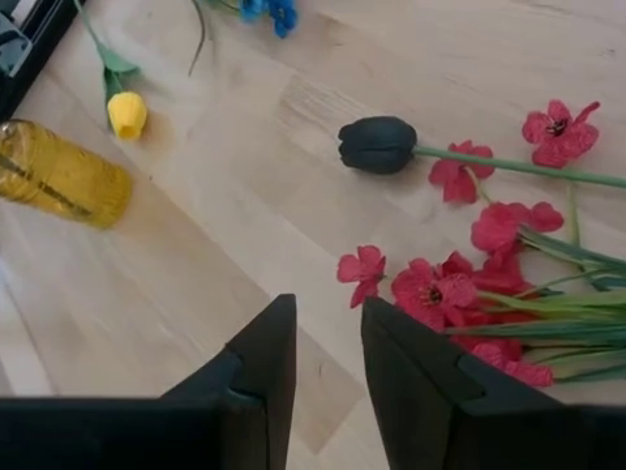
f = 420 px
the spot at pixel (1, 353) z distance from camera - 15.6 inches
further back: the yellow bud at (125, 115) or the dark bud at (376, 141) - The yellow bud
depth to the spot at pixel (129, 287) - 13.4 inches
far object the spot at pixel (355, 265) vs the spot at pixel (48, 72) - The spot at pixel (48, 72)
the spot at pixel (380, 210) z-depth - 10.2 inches
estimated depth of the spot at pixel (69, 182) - 13.0 inches
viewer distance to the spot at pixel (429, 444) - 2.7 inches
